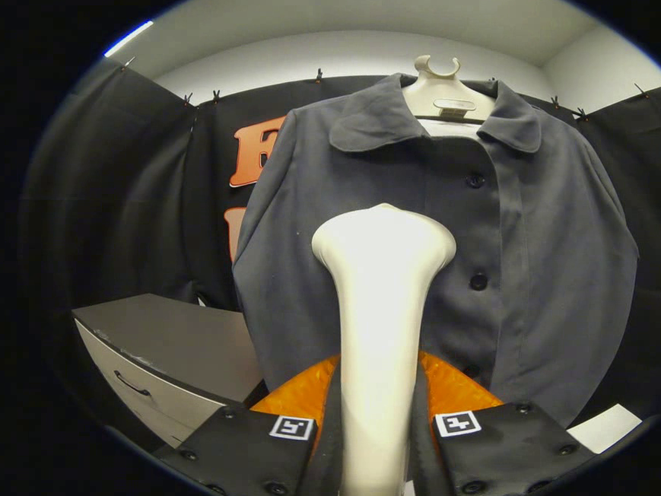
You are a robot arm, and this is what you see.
is the surface at (438, 281) closer than 20 inches to the camera
Reply YES or NO. YES
Guess how far the dark grey buttoned jacket located at (536, 258) is from the lens. Give it in inches. 6
Let me know whether the surface at (309, 360) is farther from the camera than 20 inches. Reply YES or NO. NO
Judging from the image, how far is the dark grey buttoned jacket located at (536, 258) from the surface at (321, 376), in inches? 8
What distance separates the surface at (353, 67) from the camera, in inches? 35
More than 5 inches between the camera and the surface at (521, 263)? Reply YES or NO. YES
Along the optical axis, what's the offset from the surface at (321, 376) to the surface at (545, 247), in inches? 2
The surface at (461, 227) is how far from the camera, in inches? 7
